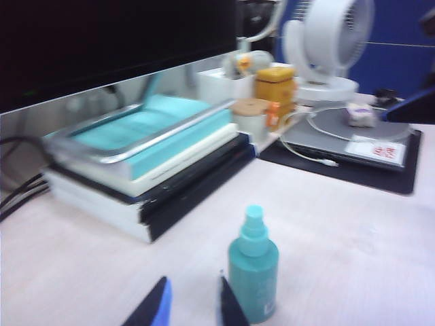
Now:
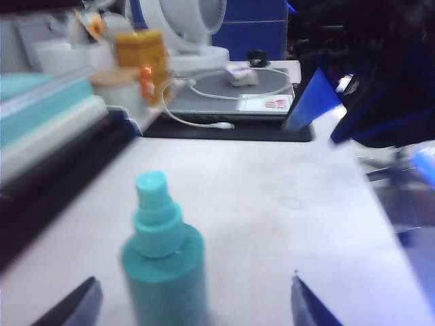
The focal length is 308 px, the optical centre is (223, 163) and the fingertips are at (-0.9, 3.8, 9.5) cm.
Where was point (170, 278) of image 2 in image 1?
[253, 270]
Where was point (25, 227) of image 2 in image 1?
[175, 212]
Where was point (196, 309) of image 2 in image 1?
[265, 295]
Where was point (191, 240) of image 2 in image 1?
[271, 252]
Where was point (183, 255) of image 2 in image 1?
[264, 259]
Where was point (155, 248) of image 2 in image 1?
[249, 250]
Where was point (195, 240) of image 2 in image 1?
[274, 252]
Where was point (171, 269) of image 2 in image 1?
[255, 265]
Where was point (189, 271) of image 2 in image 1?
[266, 270]
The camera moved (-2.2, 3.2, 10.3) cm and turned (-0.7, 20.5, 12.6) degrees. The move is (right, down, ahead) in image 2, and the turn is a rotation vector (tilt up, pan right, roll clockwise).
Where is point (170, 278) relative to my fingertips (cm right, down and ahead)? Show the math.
Match in image 1: (253, 270)
Lens distortion: small
Corrected for the turn = (253, 270) rotated by (0.7, -20.5, -12.6) degrees = (165, 271)
Parallax in y = 271 - 278 = -7 px, too small to triangulate
Depth by eye ~ 15.7 cm
Right of the camera = (x - centre x) * depth / focal length = (170 - 223) * 15.7 / 308 = -2.7 cm
Down from the camera = (y - centre y) * depth / focal length = (278 - 163) * 15.7 / 308 = 5.9 cm
Offset = (right, down, depth) - fingertips = (-2.7, 5.9, 15.7) - (-0.9, 3.8, 9.5) = (-1.8, 2.1, 6.2) cm
Would closing now pinch that exact spot? no
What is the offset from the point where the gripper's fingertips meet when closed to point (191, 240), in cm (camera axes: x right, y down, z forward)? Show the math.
Match in image 1: (271, 252)
Lens distortion: small
Corrected for the turn = (271, 252) rotated by (0.7, -20.5, -12.6) degrees = (178, 247)
Parallax in x = 178 - 191 = -13 px
Pixels from centre = 178 - 223 = -45 px
Depth = (focal length * move right - pixels from centre * move ahead) / parallax = (308 * (-2.2) - (-45) * 10.3) / (-13) = (-677.6 - (-463.5)) / (-13) = -214.1 / (-13) = 16.5 cm
Right of the camera = (x - centre x) * depth / focal length = (191 - 223) * 16.5 / 308 = -1.7 cm
Down from the camera = (y - centre y) * depth / focal length = (240 - 163) * 16.5 / 308 = 4.1 cm
Offset = (right, down, depth) - fingertips = (-1.7, 4.1, 16.5) - (-0.9, 3.8, 9.5) = (-0.8, 0.3, 7.0) cm
Would closing now pinch that exact spot? no
